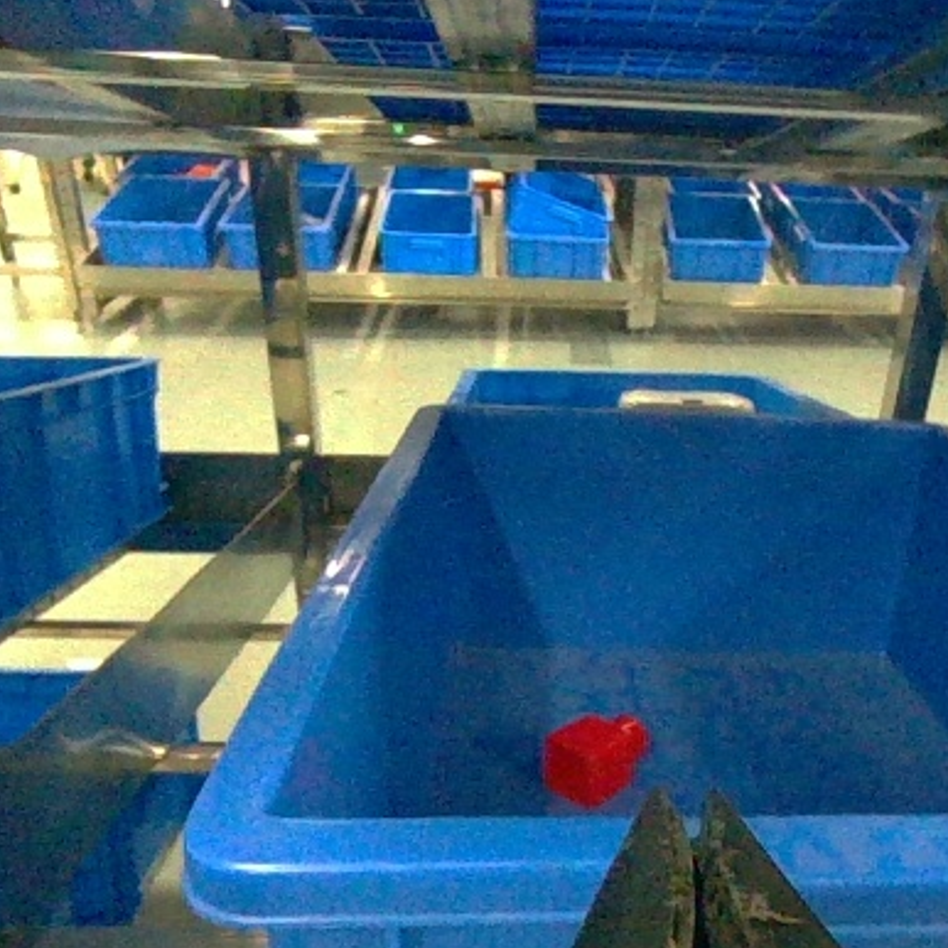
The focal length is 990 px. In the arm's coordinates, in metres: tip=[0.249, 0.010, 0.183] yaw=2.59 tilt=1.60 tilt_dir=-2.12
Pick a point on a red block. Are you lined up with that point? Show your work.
Red block: at (595, 760)
Spot straight below the gripper: below the image
Gap right in the image ≈ -0.004 m
Gap up in the image ≈ 0.330 m
Image right, in the arm's axes = (cos(yaw), sin(yaw)) = (cos(2.59), sin(2.59)) = (-0.852, 0.524)
Image up, in the arm's axes = (-sin(yaw), cos(yaw)) = (-0.524, -0.852)
Move = gap right × image right + gap up × image up = -0.004 × (-0.852, 0.524) + 0.330 × (-0.524, -0.852) = (-0.170, -0.283) m
New position = tip + move = (0.249, 0.010) + (-0.170, -0.283) = (0.079, -0.273) m
Distance to move = √((-0.170)² + (-0.283)²) = 0.330 m
Lined up (within 0.02 m)? 0.330 ≥ 0.02, so no
